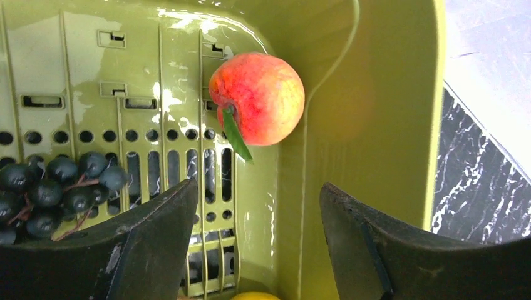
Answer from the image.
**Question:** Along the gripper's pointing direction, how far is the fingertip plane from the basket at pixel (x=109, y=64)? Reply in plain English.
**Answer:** The forward offset of the basket at pixel (x=109, y=64) from the gripper's fingertips along the gripper's pointing direction is 9.7 centimeters.

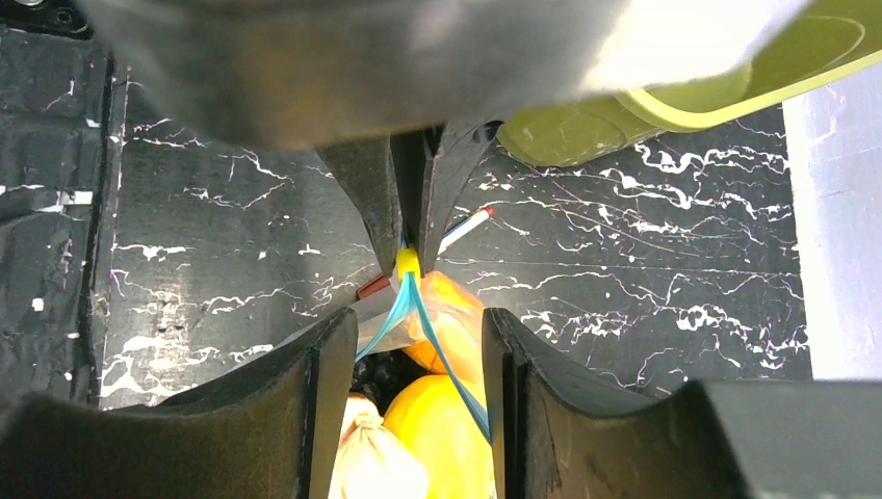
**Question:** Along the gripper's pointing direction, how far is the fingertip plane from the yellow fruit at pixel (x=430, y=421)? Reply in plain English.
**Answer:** The forward offset of the yellow fruit at pixel (x=430, y=421) from the gripper's fingertips along the gripper's pointing direction is 0.6 centimeters.

